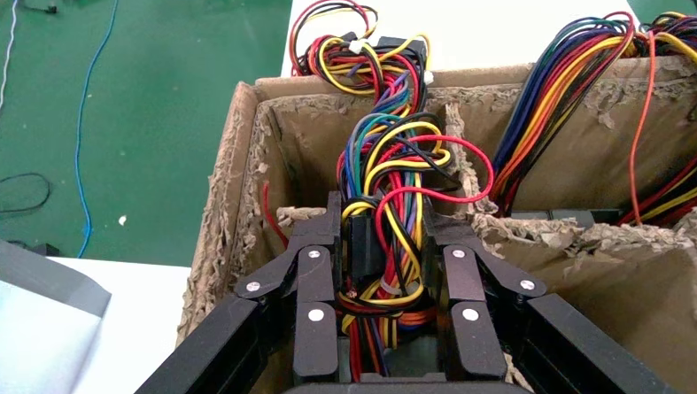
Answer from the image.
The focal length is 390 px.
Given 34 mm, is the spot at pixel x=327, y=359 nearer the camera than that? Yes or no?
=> No
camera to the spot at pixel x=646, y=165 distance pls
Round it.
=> 24 cm
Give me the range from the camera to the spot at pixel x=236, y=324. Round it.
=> 9 cm
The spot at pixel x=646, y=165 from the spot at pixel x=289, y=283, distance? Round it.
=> 25 cm
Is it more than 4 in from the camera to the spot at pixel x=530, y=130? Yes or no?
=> Yes
